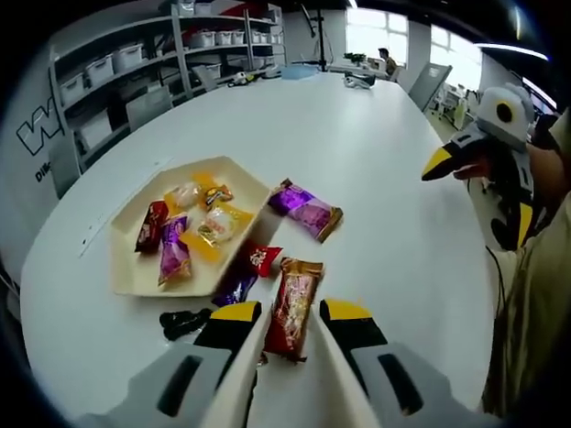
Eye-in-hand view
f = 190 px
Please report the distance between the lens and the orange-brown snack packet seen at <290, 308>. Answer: 0.128 m
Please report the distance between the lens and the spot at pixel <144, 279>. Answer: 0.159 m
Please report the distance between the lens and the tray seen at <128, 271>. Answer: 0.158 m
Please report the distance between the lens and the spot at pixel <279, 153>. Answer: 0.311 m
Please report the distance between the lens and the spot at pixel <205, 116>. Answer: 0.542 m
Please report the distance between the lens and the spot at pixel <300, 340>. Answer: 0.115 m
